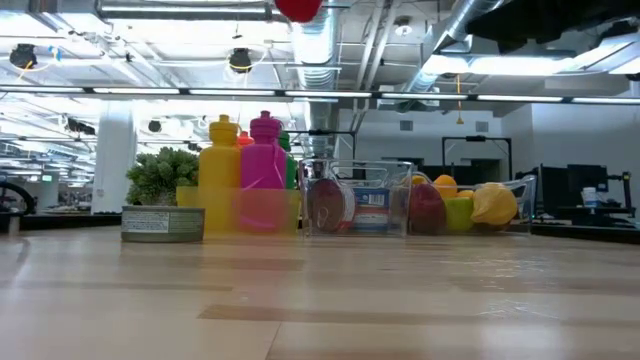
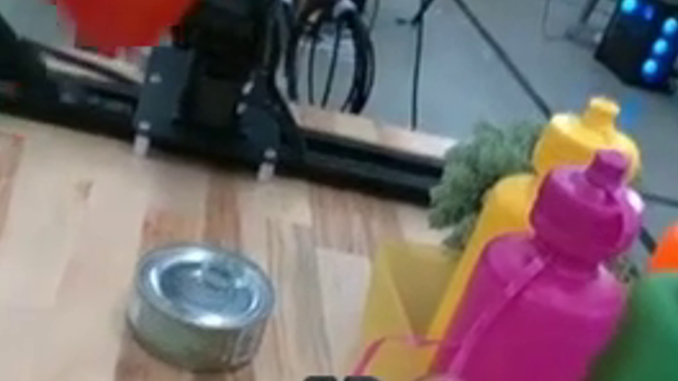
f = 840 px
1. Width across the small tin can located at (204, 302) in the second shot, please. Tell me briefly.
roughly 8.1 centimeters
